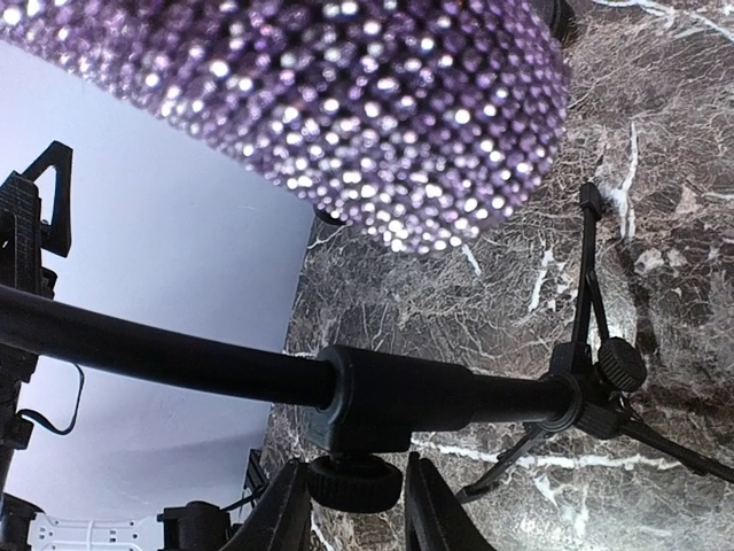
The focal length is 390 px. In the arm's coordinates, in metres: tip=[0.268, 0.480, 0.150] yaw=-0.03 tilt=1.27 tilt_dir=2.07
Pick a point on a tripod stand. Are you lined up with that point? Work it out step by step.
Tripod stand: at (368, 398)
Where the gripper would land if lowered vertically: (596, 454)
Gap right in the picture ≈ 0.025 m (as if seen from straight overhead; perspective puts the point's pixel left of the landing spot)
Gap up in the picture ≈ 0.015 m
Picture right, in the arm's axes = (cos(yaw), sin(yaw)) = (cos(-0.03), sin(-0.03)) = (1.000, -0.030)
Picture up, in the arm's axes = (-sin(yaw), cos(yaw)) = (0.030, 1.000)
Move = gap right * picture right + gap up * picture up = 0.025 * (1.000, -0.030) + 0.015 * (0.030, 1.000) = (0.025, 0.014) m
Target = tip + move = (0.268, 0.480) + (0.025, 0.014) = (0.293, 0.494) m
Distance to move = sqrt(0.025^2 + 0.014^2) = 0.029 m
Lined up (within 0.02 m)? 0.029 >= 0.02, so no
